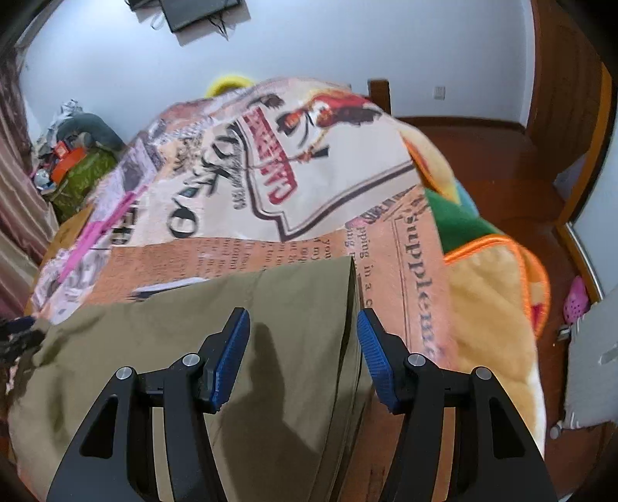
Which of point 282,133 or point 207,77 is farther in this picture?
point 207,77

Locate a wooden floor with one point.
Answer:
[502,162]

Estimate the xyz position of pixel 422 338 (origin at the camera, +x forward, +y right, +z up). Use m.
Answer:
(0.133, 0.078, -0.053)

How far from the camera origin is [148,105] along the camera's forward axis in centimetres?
101.5

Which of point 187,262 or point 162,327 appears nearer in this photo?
point 162,327

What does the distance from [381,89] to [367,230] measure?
2.226 feet

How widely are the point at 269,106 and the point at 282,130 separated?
0.09 meters

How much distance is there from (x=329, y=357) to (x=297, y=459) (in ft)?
0.19

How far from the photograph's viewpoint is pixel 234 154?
1.135ft

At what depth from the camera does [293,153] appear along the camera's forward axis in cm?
28.2

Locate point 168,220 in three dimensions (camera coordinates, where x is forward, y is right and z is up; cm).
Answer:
(26.0, -16.5, 4.5)

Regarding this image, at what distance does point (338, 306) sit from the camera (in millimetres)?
131

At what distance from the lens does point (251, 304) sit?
0.470 feet

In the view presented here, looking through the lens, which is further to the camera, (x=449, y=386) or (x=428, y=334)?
(x=428, y=334)

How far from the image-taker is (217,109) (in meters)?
0.47

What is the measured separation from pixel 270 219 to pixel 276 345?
14.7cm

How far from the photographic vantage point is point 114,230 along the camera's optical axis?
27.1cm

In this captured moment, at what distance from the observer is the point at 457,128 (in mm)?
1187

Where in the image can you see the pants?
(193,348)
